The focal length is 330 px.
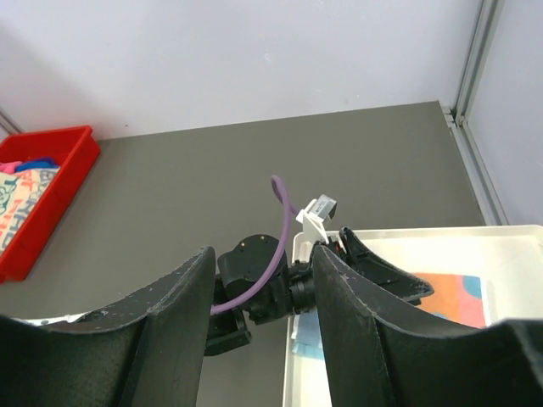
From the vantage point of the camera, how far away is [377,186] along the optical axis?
65.1 centimetres

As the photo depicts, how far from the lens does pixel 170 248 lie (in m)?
0.67

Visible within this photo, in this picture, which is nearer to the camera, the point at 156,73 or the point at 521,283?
the point at 521,283

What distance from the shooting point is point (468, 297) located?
0.46 m

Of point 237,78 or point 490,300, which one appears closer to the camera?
point 490,300

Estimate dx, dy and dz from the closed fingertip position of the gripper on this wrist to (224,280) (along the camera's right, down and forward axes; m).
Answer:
(-0.043, 0.054, 0.182)

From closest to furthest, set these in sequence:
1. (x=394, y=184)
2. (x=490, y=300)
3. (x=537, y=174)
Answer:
(x=490, y=300) < (x=537, y=174) < (x=394, y=184)

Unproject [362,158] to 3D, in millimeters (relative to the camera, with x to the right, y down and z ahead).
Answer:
(194, -103, 707)

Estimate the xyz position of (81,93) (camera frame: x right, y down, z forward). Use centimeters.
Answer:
(-49.3, -29.2, 85.2)

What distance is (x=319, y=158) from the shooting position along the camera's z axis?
733mm

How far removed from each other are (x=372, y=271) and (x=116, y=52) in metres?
0.73

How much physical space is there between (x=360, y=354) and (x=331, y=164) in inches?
26.07

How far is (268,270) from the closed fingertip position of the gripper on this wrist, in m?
0.18

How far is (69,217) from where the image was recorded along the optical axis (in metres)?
0.79

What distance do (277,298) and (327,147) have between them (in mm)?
460

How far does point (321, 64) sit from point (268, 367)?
0.62 meters

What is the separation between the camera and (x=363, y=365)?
0.07 m

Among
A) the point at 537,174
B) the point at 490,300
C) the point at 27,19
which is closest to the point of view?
the point at 490,300

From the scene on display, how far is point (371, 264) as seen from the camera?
39.6 cm

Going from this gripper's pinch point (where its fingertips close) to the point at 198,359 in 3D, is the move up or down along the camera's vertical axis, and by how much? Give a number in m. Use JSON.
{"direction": "down", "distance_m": 0.033}

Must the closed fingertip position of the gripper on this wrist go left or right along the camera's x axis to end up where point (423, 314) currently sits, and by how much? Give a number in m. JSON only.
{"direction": "right", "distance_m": 0.039}

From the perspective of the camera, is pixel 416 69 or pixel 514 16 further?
pixel 416 69

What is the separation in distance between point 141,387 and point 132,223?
0.72 meters

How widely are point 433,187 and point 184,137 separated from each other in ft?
2.03

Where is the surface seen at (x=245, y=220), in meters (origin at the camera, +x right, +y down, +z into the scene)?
(-0.052, 0.028, 0.671)

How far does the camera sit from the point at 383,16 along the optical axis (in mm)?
646

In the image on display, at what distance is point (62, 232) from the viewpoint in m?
0.76
